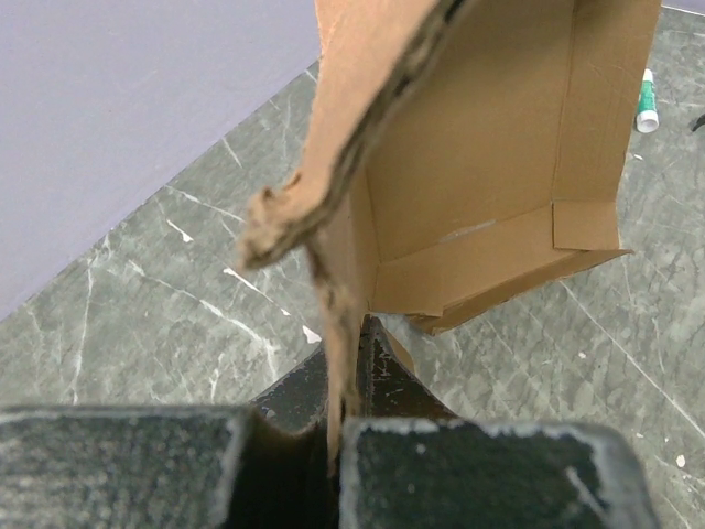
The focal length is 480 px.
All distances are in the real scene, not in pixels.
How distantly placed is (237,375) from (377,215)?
7.31 inches

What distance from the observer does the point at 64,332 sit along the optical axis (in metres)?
0.490

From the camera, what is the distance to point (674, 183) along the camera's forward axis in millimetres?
435

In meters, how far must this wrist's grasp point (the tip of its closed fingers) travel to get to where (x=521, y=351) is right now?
0.272

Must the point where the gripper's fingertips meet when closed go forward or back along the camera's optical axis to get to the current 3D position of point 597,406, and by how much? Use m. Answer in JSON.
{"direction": "forward", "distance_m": 0.195}

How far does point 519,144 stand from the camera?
38.4 centimetres

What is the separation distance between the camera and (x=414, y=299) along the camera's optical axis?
1.336 feet

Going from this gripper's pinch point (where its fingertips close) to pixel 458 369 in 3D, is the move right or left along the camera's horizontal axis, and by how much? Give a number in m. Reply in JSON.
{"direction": "right", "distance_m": 0.084}

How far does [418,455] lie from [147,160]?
23.34 inches

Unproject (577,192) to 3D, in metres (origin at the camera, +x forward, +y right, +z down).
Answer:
(0.414, 0.203, -0.065)

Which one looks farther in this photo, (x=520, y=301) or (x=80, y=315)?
(x=80, y=315)

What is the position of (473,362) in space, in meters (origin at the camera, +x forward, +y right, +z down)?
(0.384, 0.099, 0.080)

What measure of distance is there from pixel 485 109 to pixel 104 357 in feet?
1.341

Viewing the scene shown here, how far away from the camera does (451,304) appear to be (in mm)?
399

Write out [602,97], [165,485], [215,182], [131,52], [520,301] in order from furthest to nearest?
[215,182] > [131,52] > [520,301] > [602,97] > [165,485]

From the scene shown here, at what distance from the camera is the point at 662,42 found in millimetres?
545

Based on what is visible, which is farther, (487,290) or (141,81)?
(141,81)

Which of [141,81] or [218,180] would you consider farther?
[218,180]

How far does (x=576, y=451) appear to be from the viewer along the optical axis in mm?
31

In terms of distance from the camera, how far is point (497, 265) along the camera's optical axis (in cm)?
41.3

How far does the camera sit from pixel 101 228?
55.2 cm

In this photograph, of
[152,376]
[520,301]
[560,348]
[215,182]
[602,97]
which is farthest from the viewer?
[215,182]

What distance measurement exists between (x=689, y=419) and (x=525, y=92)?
0.268 metres

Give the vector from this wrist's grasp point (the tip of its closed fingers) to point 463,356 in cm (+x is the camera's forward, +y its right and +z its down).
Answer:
(23.9, 8.9, 5.8)

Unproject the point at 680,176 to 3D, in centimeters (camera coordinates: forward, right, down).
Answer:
(43.8, 31.7, -8.5)

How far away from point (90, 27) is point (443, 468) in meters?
0.546

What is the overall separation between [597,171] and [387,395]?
1.254 feet
